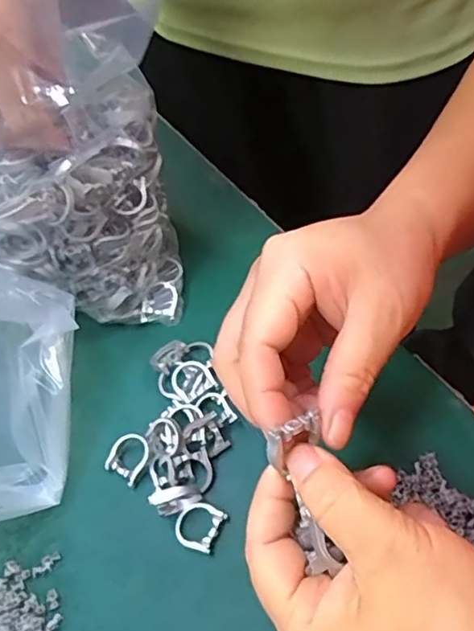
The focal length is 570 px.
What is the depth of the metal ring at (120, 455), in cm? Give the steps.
Opposite edges: (142, 435), (118, 474)
Real size: about 2.5 cm
Size in pixels = sqrt((142 - 118)^2 + (474 - 435)^2) = 46 px
Depth = focal length * real size / size in pixels = 570 * 2.5 / 46 = 31.0 cm
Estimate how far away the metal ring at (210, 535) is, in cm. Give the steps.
Opposite edges: (209, 503), (187, 548)
Real size: about 2.6 cm
Size in pixels = sqrt((209 - 187)^2 + (548 - 503)^2) = 50 px
Depth = focal length * real size / size in pixels = 570 * 2.6 / 50 = 29.6 cm
